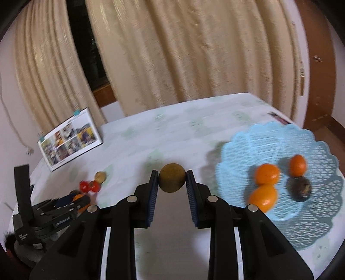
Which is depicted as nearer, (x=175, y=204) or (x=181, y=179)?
(x=181, y=179)

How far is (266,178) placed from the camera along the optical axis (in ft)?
0.469

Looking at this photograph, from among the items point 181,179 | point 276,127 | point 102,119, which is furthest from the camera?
point 102,119

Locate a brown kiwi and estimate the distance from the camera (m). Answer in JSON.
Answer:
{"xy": [172, 180], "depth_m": 0.115}

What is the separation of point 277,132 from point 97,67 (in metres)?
1.888

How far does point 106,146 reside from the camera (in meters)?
0.403

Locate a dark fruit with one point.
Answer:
(300, 188)

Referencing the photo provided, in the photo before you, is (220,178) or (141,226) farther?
(220,178)

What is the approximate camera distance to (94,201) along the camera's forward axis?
0.227 meters

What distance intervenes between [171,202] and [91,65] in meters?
1.894

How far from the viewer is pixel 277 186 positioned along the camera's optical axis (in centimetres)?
14.8

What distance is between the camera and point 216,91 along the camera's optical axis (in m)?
0.605

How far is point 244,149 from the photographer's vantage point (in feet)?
0.650

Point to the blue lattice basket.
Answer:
(302, 215)

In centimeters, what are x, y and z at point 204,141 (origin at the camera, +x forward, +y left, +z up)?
(29.3, -7.5, 0.0)

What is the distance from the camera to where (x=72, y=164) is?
0.379 m

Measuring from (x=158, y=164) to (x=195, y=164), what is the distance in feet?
0.253

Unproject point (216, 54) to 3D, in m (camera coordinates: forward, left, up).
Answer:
(0.498, -0.212, 0.406)

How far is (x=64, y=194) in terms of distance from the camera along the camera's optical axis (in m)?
0.258

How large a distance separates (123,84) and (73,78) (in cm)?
30.9
